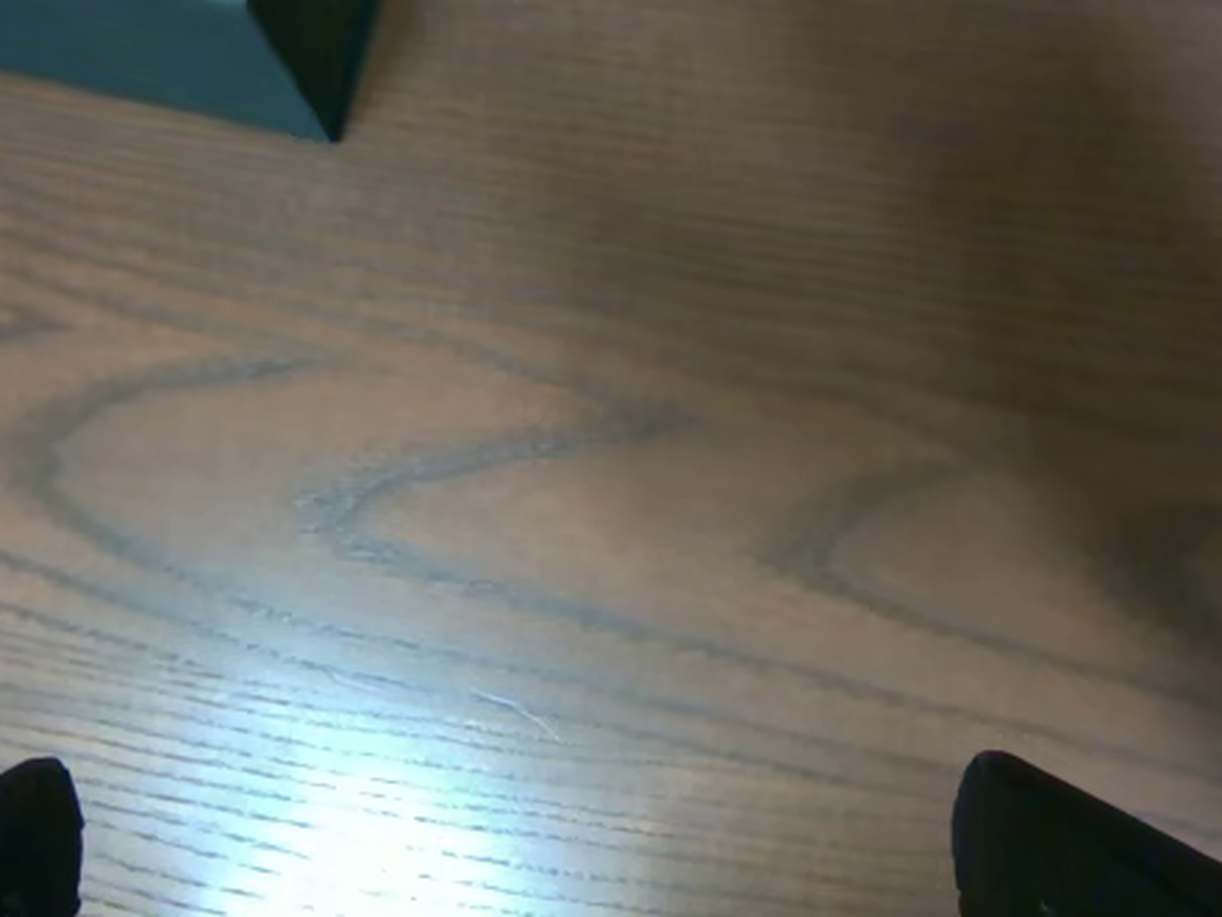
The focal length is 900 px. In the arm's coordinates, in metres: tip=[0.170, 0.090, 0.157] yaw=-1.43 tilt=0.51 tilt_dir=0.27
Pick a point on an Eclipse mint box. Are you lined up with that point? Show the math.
Eclipse mint box: at (251, 59)
Where the gripper would land: (548, 659)
Error right in the picture ≈ -0.071 m
Error up in the picture ≈ 0.149 m
Picture right, in the arm's axes = (cos(yaw), sin(yaw)) = (cos(-1.43), sin(-1.43)) = (0.140, -0.990)
Picture up, in the arm's axes = (-sin(yaw), cos(yaw)) = (0.990, 0.140)
Move = error right × picture right + error up × picture up = -0.071 × (0.140, -0.990) + 0.149 × (0.990, 0.140) = (0.138, 0.091) m
Goal = tip + move = (0.170, 0.090) + (0.138, 0.091) = (0.308, 0.181) m
Length of the move = √(0.138² + 0.091²) = 0.165 m
Lined up (within 0.02 m)? 0.165 ≥ 0.02, so no
